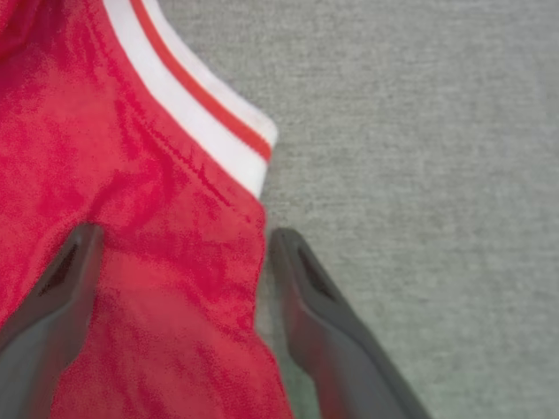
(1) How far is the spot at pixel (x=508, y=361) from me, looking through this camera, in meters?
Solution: 0.103 m
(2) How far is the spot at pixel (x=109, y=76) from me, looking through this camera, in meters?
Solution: 0.107 m
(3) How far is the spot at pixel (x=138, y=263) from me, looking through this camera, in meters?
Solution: 0.095 m
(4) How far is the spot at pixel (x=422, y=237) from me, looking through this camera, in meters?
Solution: 0.108 m
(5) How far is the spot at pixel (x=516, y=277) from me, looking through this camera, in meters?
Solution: 0.110 m
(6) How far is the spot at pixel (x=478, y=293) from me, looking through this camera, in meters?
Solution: 0.107 m
